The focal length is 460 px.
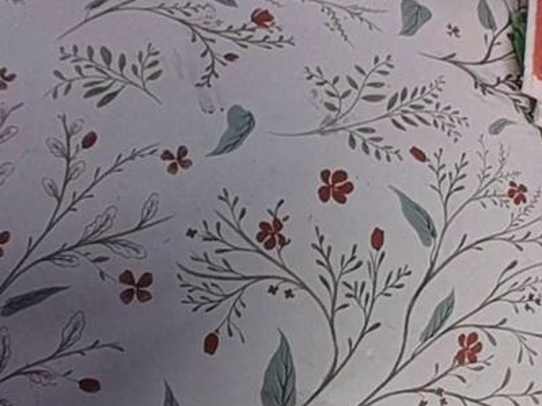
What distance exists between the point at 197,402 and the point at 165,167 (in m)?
0.094

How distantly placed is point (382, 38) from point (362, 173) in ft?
0.268

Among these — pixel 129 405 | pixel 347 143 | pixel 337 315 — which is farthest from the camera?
pixel 347 143

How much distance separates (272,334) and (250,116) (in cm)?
9.4

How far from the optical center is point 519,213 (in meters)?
0.217

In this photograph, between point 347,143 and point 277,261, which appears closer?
point 277,261

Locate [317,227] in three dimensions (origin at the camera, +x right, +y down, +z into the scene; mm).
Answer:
(19, 10, 192)

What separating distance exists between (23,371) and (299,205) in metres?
0.130

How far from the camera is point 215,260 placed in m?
0.179

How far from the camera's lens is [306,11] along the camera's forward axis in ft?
0.745

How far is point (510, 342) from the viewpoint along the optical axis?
0.194 metres

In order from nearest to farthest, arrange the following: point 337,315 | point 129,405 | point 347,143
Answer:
1. point 129,405
2. point 337,315
3. point 347,143

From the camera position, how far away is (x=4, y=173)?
0.563ft

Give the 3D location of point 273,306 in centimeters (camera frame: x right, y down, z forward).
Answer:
(0.1, 4.0, 17.8)

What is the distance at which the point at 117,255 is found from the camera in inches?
6.77

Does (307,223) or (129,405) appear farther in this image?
(307,223)

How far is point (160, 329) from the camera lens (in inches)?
6.57

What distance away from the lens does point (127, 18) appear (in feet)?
0.673

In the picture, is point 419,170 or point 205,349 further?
point 419,170

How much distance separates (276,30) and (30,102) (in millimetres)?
121

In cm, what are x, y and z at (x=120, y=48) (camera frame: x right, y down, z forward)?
(-7.0, -7.2, 19.9)

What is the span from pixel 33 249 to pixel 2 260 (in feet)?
0.046

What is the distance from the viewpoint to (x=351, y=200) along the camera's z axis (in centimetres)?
19.9
